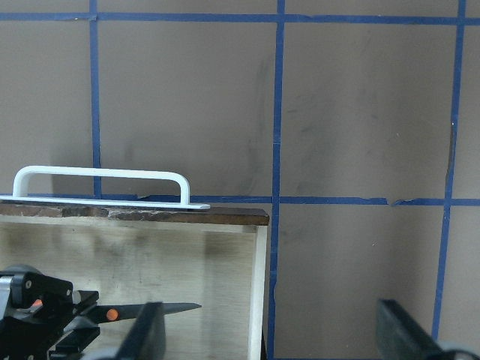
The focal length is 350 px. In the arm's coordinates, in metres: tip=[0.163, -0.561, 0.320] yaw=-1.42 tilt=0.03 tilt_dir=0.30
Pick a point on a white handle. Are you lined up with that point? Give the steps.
White handle: at (22, 178)
Going straight down, the gripper lands at: (255, 232)
Gap right in the image: about -0.222 m
Gap up in the image: about 0.053 m
Image right, in the arm's axes = (cos(yaw), sin(yaw)) = (cos(-1.42), sin(-1.42)) = (0.150, -0.989)
Image up, in the arm's axes = (-sin(yaw), cos(yaw)) = (0.989, 0.150)
Move = gap right * image right + gap up * image up = -0.222 * (0.150, -0.989) + 0.053 * (0.989, 0.150) = (0.019, 0.228) m
Goal = tip + move = (0.163, -0.561) + (0.019, 0.228) = (0.182, -0.333) m
Length of the move = sqrt(0.019^2 + 0.228^2) = 0.229 m
Lined up (within 0.02 m)? 0.229 >= 0.02, so no
